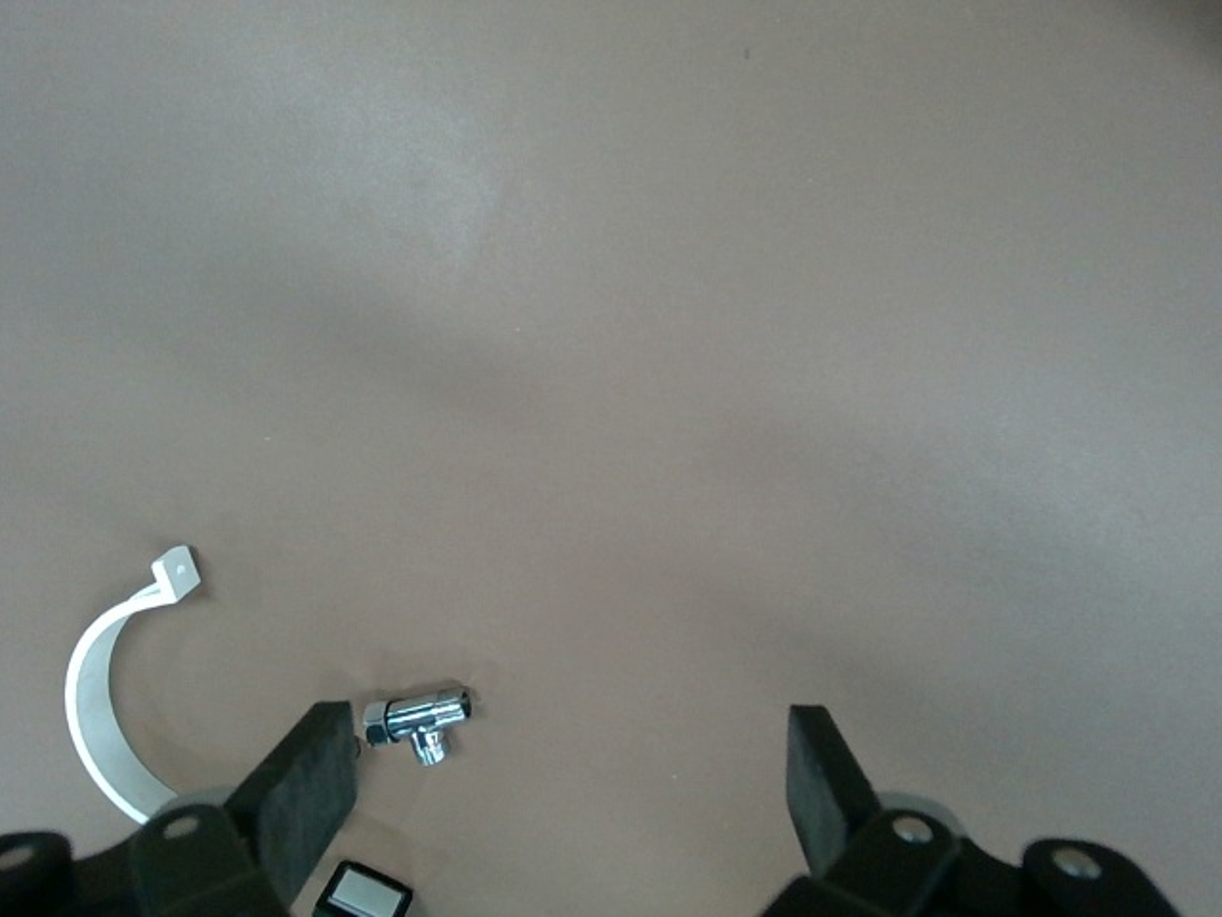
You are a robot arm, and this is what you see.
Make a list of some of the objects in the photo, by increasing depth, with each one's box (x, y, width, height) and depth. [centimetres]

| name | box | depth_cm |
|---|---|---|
| chrome metal valve | [363, 688, 109, 78] | 41.3 |
| white curved plastic hook | [65, 544, 135, 279] | 44.1 |

